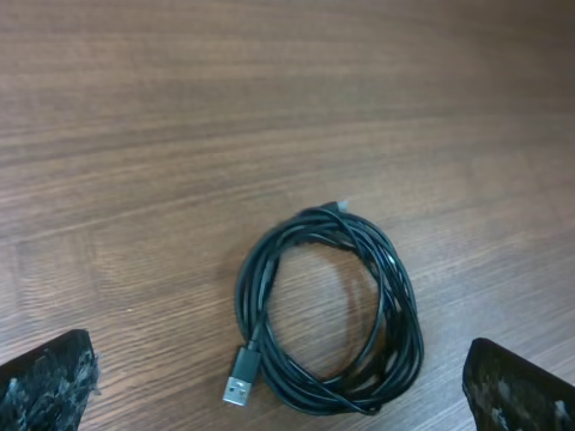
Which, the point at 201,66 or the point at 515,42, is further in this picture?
the point at 515,42

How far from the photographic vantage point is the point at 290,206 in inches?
11.23

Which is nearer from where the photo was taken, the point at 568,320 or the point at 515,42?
the point at 568,320

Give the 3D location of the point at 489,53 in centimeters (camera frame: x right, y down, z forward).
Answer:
(25.8, -20.8, 49.5)

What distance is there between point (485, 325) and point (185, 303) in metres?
0.240

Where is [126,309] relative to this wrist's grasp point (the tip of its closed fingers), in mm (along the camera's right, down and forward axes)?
(-88, 19, 120)

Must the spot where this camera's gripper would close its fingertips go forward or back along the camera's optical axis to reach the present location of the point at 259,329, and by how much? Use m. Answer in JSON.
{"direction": "forward", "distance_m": 0.131}

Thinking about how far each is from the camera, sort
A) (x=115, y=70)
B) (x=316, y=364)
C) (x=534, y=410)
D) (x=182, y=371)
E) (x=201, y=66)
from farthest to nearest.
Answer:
(x=201, y=66)
(x=115, y=70)
(x=316, y=364)
(x=182, y=371)
(x=534, y=410)

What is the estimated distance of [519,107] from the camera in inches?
18.53

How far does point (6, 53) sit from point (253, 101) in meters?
0.167

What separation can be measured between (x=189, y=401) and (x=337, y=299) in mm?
115

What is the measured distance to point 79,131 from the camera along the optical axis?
24.5 centimetres

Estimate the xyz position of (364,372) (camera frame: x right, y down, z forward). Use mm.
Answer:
(50, 102, 251)

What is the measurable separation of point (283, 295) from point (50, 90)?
0.201m

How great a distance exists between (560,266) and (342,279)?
0.826ft

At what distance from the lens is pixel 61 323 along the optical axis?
0.201 metres

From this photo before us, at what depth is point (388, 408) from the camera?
0.831ft

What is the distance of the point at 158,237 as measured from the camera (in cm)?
23.9

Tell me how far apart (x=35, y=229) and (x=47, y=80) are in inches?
4.08

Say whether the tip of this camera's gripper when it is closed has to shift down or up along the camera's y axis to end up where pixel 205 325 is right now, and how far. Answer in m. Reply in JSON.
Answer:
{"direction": "down", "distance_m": 0.031}

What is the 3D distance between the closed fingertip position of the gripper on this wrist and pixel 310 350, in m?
0.163

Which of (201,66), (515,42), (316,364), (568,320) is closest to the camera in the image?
(316,364)

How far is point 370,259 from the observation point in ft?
0.905

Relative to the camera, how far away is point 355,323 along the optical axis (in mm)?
268

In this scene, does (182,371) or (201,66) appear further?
(201,66)

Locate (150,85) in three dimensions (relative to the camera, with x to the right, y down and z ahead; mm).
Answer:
(-99, -94, 279)

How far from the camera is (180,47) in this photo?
30.3cm
